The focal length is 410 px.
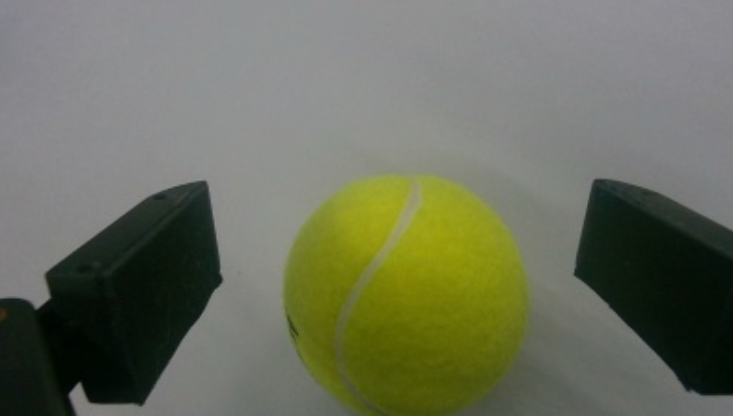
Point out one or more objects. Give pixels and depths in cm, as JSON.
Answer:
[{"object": "tennis ball", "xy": [407, 297], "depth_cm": 8.5}]

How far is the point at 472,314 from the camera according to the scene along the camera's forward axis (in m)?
0.09

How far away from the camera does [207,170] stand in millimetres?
187

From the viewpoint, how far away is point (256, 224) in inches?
6.70

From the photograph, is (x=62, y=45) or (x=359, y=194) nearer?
(x=359, y=194)

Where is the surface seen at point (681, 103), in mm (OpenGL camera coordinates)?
(114, 38, -145)

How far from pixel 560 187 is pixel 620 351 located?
0.06 metres

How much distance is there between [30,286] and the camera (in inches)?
7.35

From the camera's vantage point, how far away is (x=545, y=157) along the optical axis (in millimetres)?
151

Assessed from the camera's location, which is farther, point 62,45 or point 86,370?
point 62,45

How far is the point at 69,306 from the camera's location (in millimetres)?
61

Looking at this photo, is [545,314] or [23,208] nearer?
[545,314]

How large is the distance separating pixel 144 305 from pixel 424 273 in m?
0.05

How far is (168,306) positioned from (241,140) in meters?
0.12

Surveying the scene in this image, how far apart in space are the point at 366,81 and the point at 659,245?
0.14 m

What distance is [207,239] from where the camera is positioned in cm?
9.1

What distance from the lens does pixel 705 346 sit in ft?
0.22

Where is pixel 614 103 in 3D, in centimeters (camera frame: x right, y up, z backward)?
(9.4, 3.9, -15.2)
